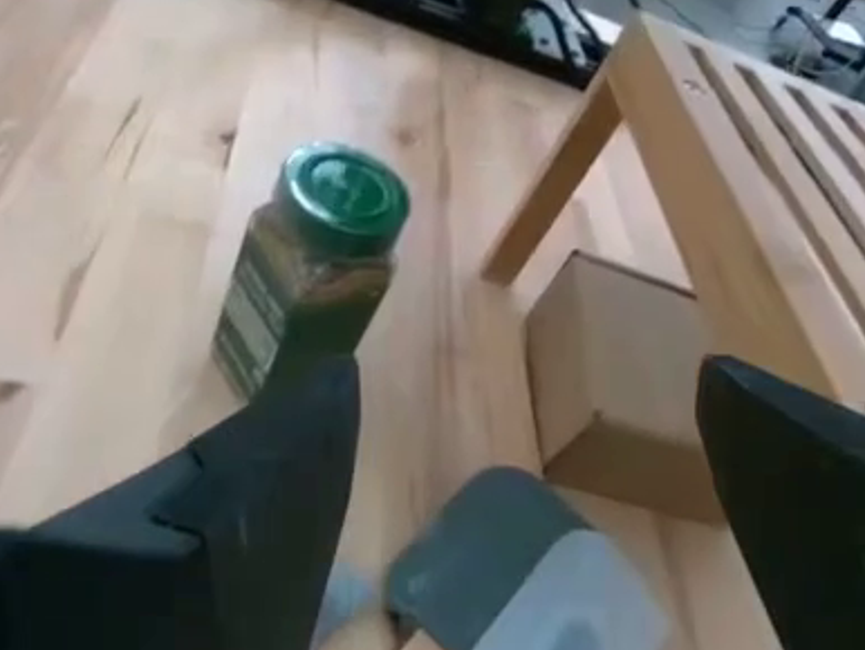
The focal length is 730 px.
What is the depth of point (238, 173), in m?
0.382
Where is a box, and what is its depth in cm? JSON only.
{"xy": [619, 337], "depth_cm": 33.6}
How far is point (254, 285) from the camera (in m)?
0.259
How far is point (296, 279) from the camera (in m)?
0.242
